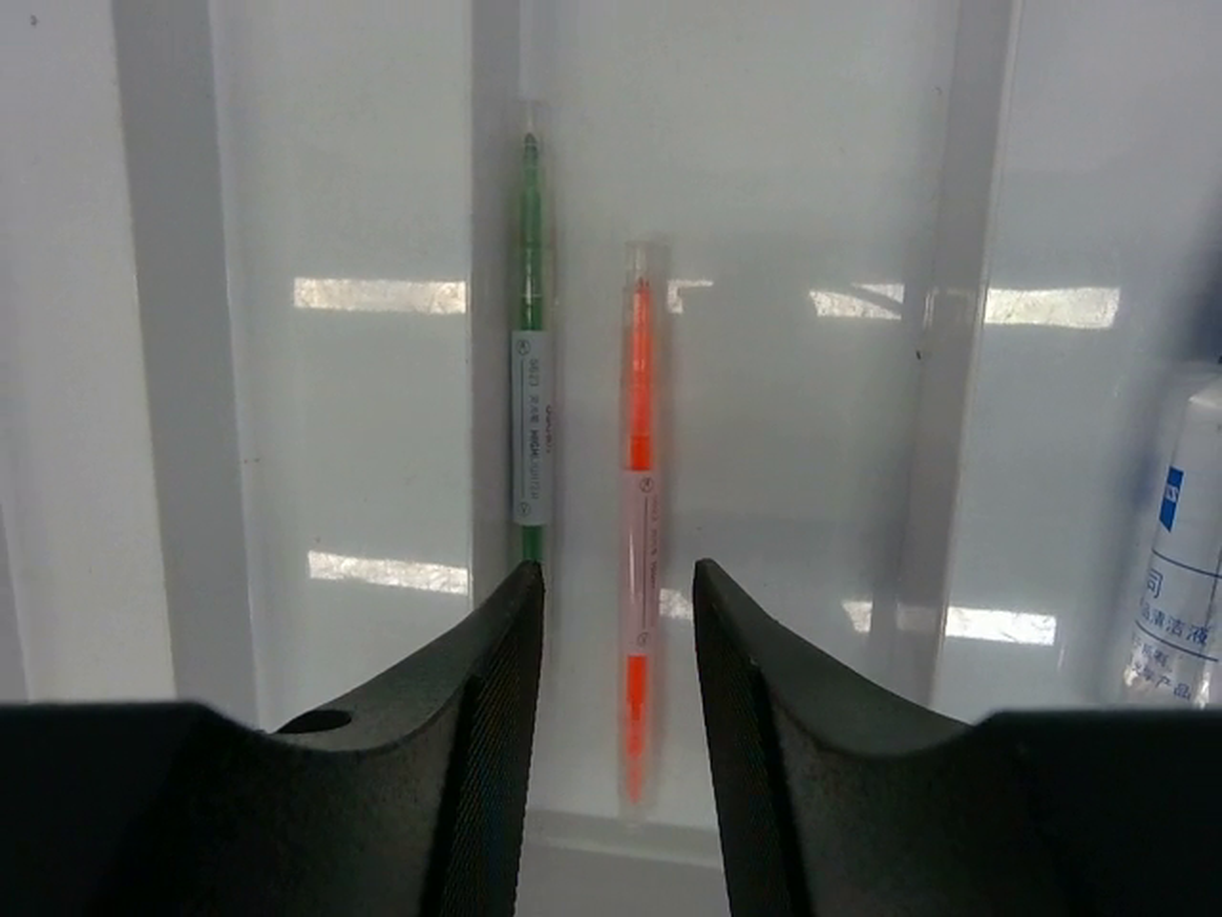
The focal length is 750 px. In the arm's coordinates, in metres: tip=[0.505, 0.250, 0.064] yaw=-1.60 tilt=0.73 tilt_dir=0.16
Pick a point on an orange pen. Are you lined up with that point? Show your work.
Orange pen: at (638, 440)
Going straight down, the gripper lands at: (647, 516)
Error right in the picture ≈ -0.003 m
Error up in the picture ≈ 0.019 m
Picture right, in the arm's axes = (cos(yaw), sin(yaw)) = (cos(-1.60), sin(-1.60)) = (-0.029, -1.000)
Picture up, in the arm's axes = (-sin(yaw), cos(yaw)) = (1.000, -0.029)
Move = error right · picture right + error up · picture up = -0.003 · (-0.029, -1.000) + 0.019 · (1.000, -0.029) = (0.019, 0.002) m
Goal = tip + move = (0.505, 0.250) + (0.019, 0.002) = (0.524, 0.252) m
Length of the move = √(0.019² + 0.002²) = 0.019 m
Lined up (within 0.02 m)? 0.019 < 0.02, so yes
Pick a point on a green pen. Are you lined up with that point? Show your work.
Green pen: at (531, 381)
Going straight down, the gripper lands at: (647, 516)
Error right in the picture ≈ -0.028 m
Error up in the picture ≈ 0.033 m
Picture right, in the arm's axes = (cos(yaw), sin(yaw)) = (cos(-1.60), sin(-1.60)) = (-0.029, -1.000)
Picture up, in the arm's axes = (-sin(yaw), cos(yaw)) = (1.000, -0.029)
Move = error right · picture right + error up · picture up = -0.028 · (-0.029, -1.000) + 0.033 · (1.000, -0.029) = (0.034, 0.027) m
Goal = tip + move = (0.505, 0.250) + (0.034, 0.027) = (0.539, 0.277) m
Length of the move = √(0.034² + 0.027²) = 0.043 m
Lined up (within 0.02 m)? 0.043 ≥ 0.02, so no
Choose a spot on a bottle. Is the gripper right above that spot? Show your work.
Bottle: at (1175, 554)
Going straight down, the gripper lands at: (647, 516)
Error right in the picture ≈ 0.120 m
Error up in the picture ≈ -0.004 m
Picture right, in the arm's axes = (cos(yaw), sin(yaw)) = (cos(-1.60), sin(-1.60)) = (-0.029, -1.000)
Picture up, in the arm's axes = (-sin(yaw), cos(yaw)) = (1.000, -0.029)
Move = error right · picture right + error up · picture up = 0.120 · (-0.029, -1.000) + (-0.004) · (1.000, -0.029) = (-0.007, -0.120) m
Goal = tip + move = (0.505, 0.250) + (-0.007, -0.120) = (0.498, 0.130) m
Length of the move = √((-0.007)² + (-0.120)²) = 0.120 m
Lined up (within 0.02 m)? 0.120 ≥ 0.02, so no
